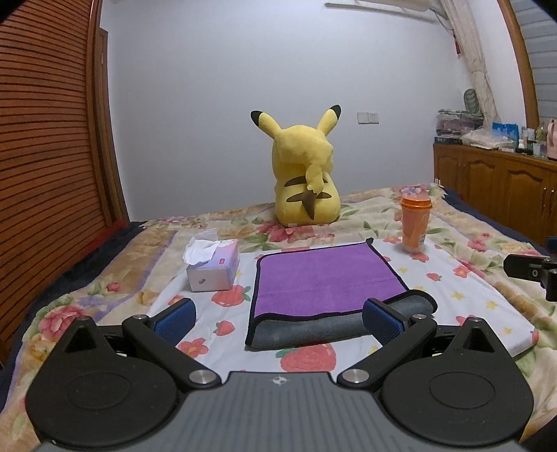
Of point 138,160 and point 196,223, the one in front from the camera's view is point 196,223.
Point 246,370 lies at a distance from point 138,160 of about 1862 mm.
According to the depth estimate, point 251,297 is 472 mm from the camera.
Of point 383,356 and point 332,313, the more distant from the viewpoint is point 332,313.
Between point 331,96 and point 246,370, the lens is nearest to point 246,370.
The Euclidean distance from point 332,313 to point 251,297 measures 162 mm.
